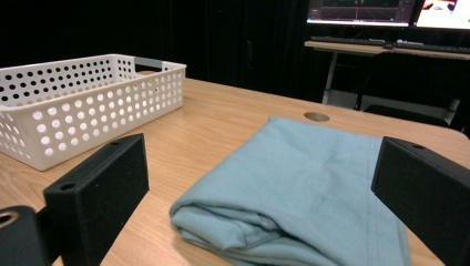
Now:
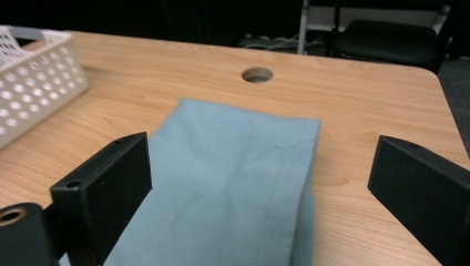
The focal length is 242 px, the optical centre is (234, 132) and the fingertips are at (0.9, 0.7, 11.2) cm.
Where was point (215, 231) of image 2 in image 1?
[327, 187]
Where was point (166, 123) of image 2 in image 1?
[266, 128]
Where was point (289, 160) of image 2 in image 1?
[371, 153]
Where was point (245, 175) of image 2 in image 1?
[340, 160]
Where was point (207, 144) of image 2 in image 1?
[303, 142]
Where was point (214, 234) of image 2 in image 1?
[327, 189]
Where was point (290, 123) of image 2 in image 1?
[366, 136]
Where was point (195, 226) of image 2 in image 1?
[309, 185]
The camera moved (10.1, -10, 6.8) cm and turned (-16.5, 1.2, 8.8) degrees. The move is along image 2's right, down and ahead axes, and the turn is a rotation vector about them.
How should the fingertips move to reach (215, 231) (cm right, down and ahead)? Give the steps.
In image 1: (327, 187)
Lens distortion: small
Corrected for the turn = (327, 187) rotated by (16.5, -1.2, -8.8) degrees = (322, 102)
Shift in y = 102 - 231 = -129 px
Pixels from centre = 102 - 132 = -30 px
Depth = (focal length * move down - pixels from centre * move ahead) / shift = (242 * (-10) - (-30) * 6.8) / (-129) = (-2420 - (-204)) / (-129) = -2216 / (-129) = 17.2 cm
Right of the camera = (x - centre x) * depth / focal length = (215 - 234) * 17.2 / 242 = -1.4 cm
Down from the camera = (y - centre y) * depth / focal length = (231 - 132) * 17.2 / 242 = 7.0 cm
Offset = (right, down, depth) - fingertips = (-1.4, 7.0, 17.2) - (0.9, 0.7, 11.2) = (-2.3, 6.3, 6.0) cm
Between the fingers? no
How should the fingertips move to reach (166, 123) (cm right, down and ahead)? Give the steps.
In image 1: (266, 128)
Lens distortion: small
Corrected for the turn = (266, 128) rotated by (16.5, -1.2, -8.8) degrees = (256, 51)
Shift in x = 256 - 166 = 90 px
Pixels from centre = 256 - 234 = 22 px
Depth = (focal length * move right - pixels from centre * move ahead) / shift = (242 * 10.1 - 22 * 6.8) / 90 = (2444.2 - 149.6) / 90 = 2294.6 / 90 = 25.5 cm
Right of the camera = (x - centre x) * depth / focal length = (166 - 234) * 25.5 / 242 = -7.2 cm
Down from the camera = (y - centre y) * depth / focal length = (123 - 132) * 25.5 / 242 = -0.9 cm
Offset = (right, down, depth) - fingertips = (-7.2, -0.9, 25.5) - (0.9, 0.7, 11.2) = (-8.1, -1.6, 14.3) cm
Between the fingers? no
